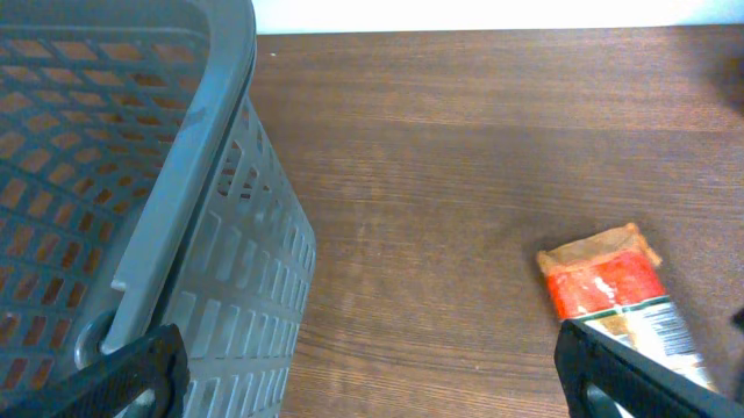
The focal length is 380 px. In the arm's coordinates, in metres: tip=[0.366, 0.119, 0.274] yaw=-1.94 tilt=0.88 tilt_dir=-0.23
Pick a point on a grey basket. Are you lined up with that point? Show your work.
Grey basket: pixel (156, 231)
Where the gripper would land if lowered straight down: (422, 365)
Gap right in the picture ≈ -0.070 m
Gap up in the picture ≈ 0.033 m
Picture right, in the arm's axes = (cos(yaw), sin(yaw)) = (cos(-1.94), sin(-1.94)) = (-0.361, -0.933)
Picture up, in the arm's axes = (-sin(yaw), cos(yaw)) = (0.933, -0.361)
Move = gap right × picture right + gap up × picture up = -0.070 × (-0.361, -0.933) + 0.033 × (0.933, -0.361) = (0.056, 0.053) m
Goal = tip + move = (0.366, 0.119) + (0.056, 0.053) = (0.422, 0.172) m
Distance to move = √(0.056² + 0.053²) = 0.077 m
Lined up (within 0.02 m)? 0.077 ≥ 0.02, so no
